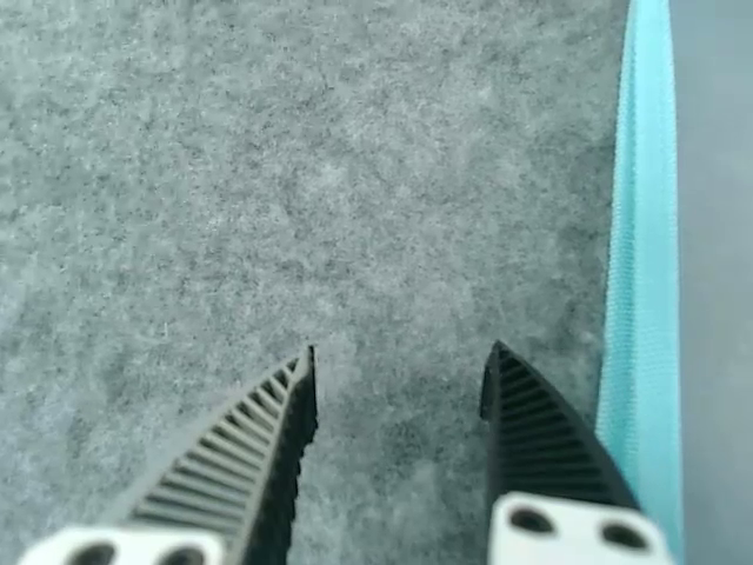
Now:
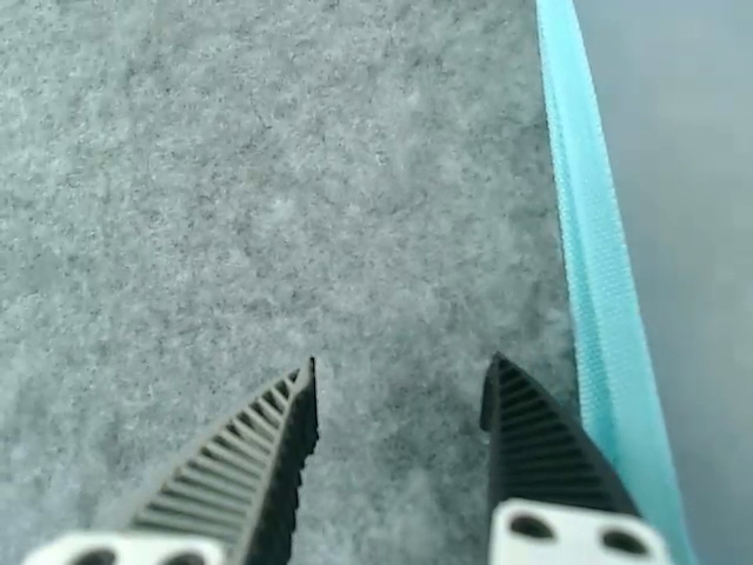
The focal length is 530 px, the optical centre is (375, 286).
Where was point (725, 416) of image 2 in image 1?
[729, 470]
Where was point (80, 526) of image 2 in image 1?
[60, 460]
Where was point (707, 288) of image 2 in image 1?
[735, 346]
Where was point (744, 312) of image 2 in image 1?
out of view
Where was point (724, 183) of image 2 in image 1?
out of view
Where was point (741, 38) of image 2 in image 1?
out of view
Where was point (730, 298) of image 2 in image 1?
out of view
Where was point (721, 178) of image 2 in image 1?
out of view
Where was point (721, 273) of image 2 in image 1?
out of view
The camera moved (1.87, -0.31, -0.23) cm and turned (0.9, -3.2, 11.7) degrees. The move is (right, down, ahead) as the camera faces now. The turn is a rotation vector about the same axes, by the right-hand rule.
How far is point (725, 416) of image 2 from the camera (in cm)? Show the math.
Same point in image 1: (729, 470)
Lens distortion: small
Without the rotation = (729, 470) rotated by (-0.9, 3.2, -11.7) degrees = (808, 405)
Parallax in x = 808 - 725 = 83 px
Pixels from centre = 808 - 375 = 433 px
Depth = (focal length × move right - pixels from centre × move ahead) / parallax = (530 × 1.87 - 433 × (-0.23)) / 83 = (991.1 - (-99.59)) / 83 = 1090.69 / 83 = 13.1 cm
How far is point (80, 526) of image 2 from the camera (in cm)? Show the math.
Same point in image 1: (60, 460)
Lens distortion: small
Without the rotation = (60, 460) rotated by (-0.9, 3.2, -11.7) degrees = (138, 520)
Parallax in x = 138 - 80 = 58 px
Pixels from centre = 138 - 375 = -237 px
Depth = (focal length × move right - pixels from centre × move ahead) / parallax = (530 × 1.87 - (-237) × (-0.23)) / 58 = (991.1 - 54.51) / 58 = 936.59 / 58 = 16.1 cm
